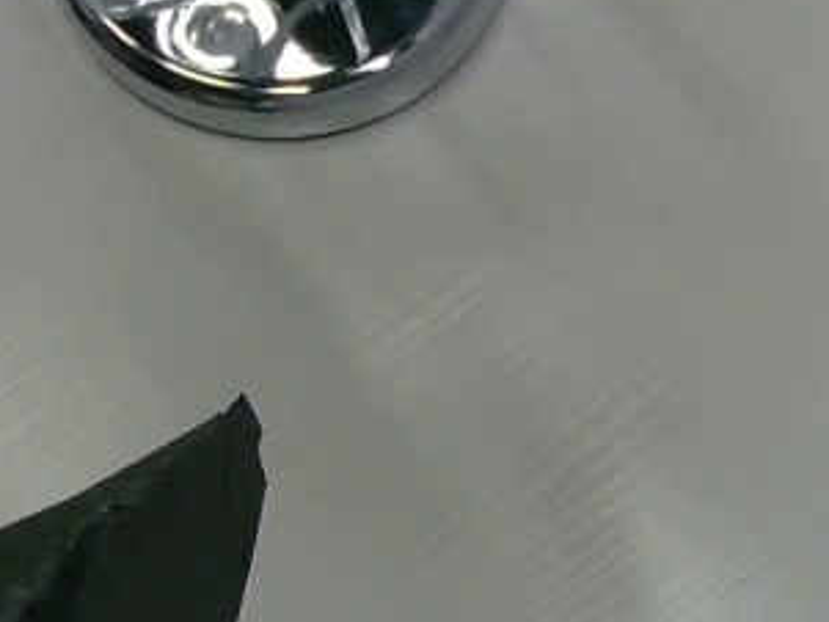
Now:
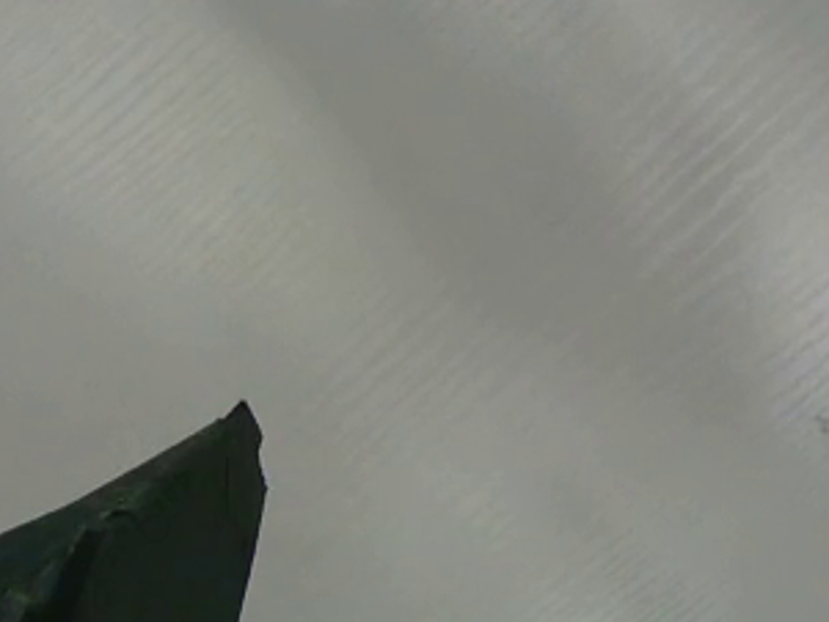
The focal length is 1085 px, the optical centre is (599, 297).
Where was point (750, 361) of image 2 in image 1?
[637, 576]
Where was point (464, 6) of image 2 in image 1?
[397, 233]
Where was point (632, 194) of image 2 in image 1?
[535, 409]
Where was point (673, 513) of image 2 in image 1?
out of view
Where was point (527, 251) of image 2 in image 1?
[433, 457]
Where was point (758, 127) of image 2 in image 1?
[653, 358]
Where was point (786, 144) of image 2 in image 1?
[677, 374]
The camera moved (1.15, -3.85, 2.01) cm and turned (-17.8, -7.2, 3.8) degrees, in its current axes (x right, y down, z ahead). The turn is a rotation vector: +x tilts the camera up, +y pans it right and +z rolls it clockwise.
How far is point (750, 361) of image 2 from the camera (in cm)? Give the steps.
Match in image 1: (637, 576)
Lens distortion: small
Corrected for the turn = (637, 576) rotated by (17.8, 7.2, -3.8) degrees = (780, 226)
Shift in y = 226 - 361 = -135 px
Pixels from centre = 226 - 297 = -71 px
Depth = (focal length * move down - pixels from centre * move ahead) / shift = (1085 * (-3.85) - (-71) * 2.01) / (-135) = (-4177.25 - (-142.71)) / (-135) = -4034.54 / (-135) = 29.9 cm
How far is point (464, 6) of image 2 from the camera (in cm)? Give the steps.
Match in image 1: (397, 233)
Lens distortion: small
Corrected for the turn = (397, 233) rotated by (17.8, 7.2, -3.8) degrees = (512, -109)
Shift in y = -109 - 6 = -115 px
Pixels from centre = -109 - 297 = -406 px
Depth = (focal length * move down - pixels from centre * move ahead) / shift = (1085 * (-3.85) - (-406) * 2.01) / (-115) = (-4177.25 - (-816.06)) / (-115) = -3361.19 / (-115) = 29.2 cm
